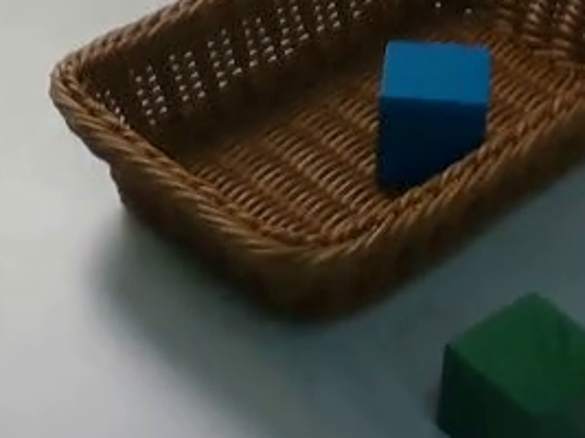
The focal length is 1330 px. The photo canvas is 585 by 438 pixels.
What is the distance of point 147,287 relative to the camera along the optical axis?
613mm

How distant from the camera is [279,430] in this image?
550 mm

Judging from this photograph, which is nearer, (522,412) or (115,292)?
(522,412)

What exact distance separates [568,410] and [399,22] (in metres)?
0.320

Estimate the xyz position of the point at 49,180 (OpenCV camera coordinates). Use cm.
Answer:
(-12.2, -1.9, 67.2)

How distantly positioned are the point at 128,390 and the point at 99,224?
110mm

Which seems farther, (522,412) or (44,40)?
(44,40)

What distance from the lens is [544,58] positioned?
73.6 centimetres

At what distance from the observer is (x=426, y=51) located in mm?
643

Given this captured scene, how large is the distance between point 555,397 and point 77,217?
0.263 m

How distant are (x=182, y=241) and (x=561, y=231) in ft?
0.599

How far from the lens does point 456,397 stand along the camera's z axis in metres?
0.528

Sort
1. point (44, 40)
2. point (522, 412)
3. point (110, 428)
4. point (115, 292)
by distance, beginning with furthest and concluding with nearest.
point (44, 40) → point (115, 292) → point (110, 428) → point (522, 412)

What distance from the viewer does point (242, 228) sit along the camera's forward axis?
0.538 metres

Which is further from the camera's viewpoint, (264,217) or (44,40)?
(44,40)

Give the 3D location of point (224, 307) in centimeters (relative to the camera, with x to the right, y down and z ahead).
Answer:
(-3.1, 4.0, 60.4)

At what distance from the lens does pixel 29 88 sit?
0.731 meters

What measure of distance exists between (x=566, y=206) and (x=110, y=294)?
8.94 inches

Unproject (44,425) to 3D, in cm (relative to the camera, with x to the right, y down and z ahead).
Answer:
(-10.3, 8.6, 55.2)

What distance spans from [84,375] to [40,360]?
0.022 metres

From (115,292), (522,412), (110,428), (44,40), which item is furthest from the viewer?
(44,40)

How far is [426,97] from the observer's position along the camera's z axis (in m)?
0.615

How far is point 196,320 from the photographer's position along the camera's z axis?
0.598m
